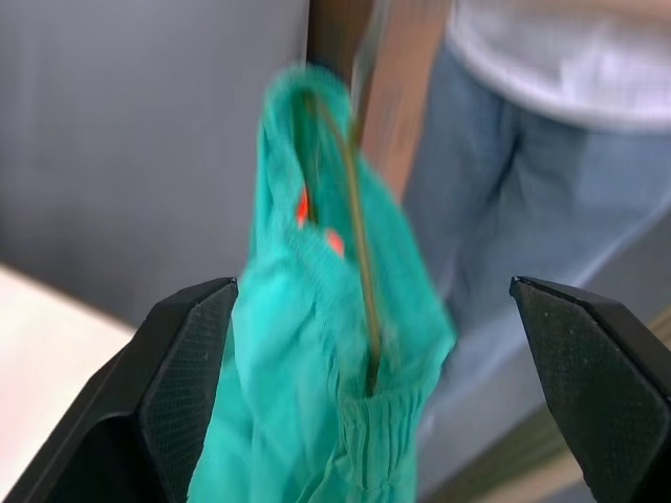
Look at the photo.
<question>Which is closest to the camera between pixel (x=133, y=429) and pixel (x=567, y=408)?
A) pixel (x=567, y=408)
B) pixel (x=133, y=429)</question>
<answer>B)</answer>
<question>Which is closest to the camera between pixel (x=410, y=403) and pixel (x=190, y=403)?
A) pixel (x=410, y=403)
B) pixel (x=190, y=403)</question>
<answer>B)</answer>
<question>Tell me the distance from the viewpoint to pixel (x=642, y=340).
A) 0.070 m
B) 0.035 m
C) 0.292 m
D) 0.143 m</question>
<answer>A)</answer>
<question>Please compute the straight-line distance between pixel (x=190, y=403) and pixel (x=410, y=403).
A) 0.006 m
B) 0.068 m
C) 0.031 m
D) 0.014 m</question>
<answer>B)</answer>
